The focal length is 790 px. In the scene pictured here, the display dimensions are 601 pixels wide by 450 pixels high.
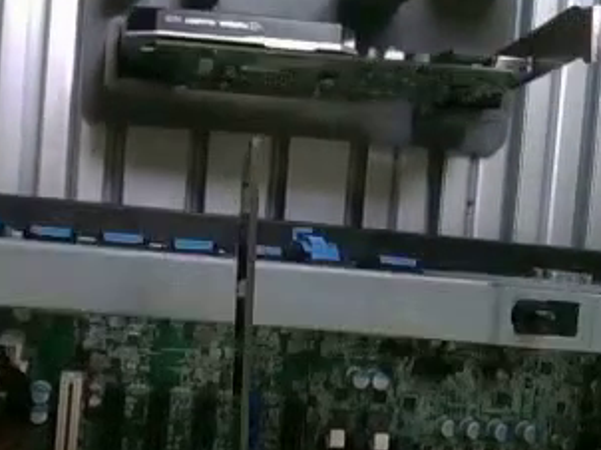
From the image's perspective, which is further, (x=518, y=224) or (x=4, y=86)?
(x=518, y=224)

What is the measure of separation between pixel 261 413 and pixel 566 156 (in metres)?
0.205

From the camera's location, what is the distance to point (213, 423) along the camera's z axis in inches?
14.06

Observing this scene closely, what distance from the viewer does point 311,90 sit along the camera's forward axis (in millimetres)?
354

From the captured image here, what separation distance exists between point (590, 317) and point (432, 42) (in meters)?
0.200

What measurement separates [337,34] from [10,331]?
0.186 meters

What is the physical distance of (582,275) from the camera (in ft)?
1.296

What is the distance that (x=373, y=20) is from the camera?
389 mm

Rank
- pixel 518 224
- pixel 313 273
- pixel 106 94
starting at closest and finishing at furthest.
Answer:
pixel 313 273 < pixel 106 94 < pixel 518 224

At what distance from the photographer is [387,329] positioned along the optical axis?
21.7 cm

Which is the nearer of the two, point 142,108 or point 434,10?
point 142,108

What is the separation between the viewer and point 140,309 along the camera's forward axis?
0.651 ft

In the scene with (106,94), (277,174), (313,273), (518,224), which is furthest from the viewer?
(518,224)

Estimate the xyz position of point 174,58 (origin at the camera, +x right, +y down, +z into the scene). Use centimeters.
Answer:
(-5.0, -6.6, 31.0)

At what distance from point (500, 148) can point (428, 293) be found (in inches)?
8.43

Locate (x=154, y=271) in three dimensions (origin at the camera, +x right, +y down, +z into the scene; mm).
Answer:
(-38, 12, 200)

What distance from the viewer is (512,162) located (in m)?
0.420

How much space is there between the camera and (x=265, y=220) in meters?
0.369

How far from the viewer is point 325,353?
371mm

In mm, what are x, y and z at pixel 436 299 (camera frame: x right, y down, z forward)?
(36, 21, 221)

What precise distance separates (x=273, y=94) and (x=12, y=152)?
0.402ft

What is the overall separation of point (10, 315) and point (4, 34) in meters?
0.130
